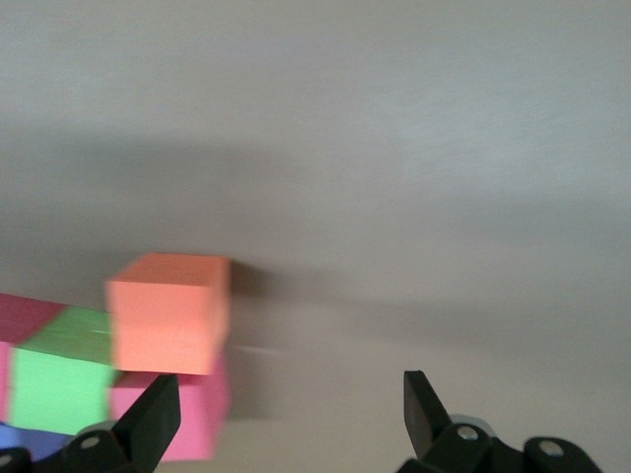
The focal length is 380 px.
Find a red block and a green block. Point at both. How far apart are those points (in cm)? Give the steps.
Red block: at (168, 300), depth ≈ 23.0 cm
Green block: at (64, 373), depth ≈ 24.4 cm
Difference across the image ≈ 8.9 cm
Depth difference = 24.4 - 23.0 = 1.4 cm
Total distance = √(difference across the image² + depth difference²) = √(8.9² + 1.4²) = 9.0 cm
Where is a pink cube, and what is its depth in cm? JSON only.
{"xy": [204, 396], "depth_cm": 25.8}
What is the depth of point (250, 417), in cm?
32.3
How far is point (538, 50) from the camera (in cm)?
25.9
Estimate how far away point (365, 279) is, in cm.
29.5
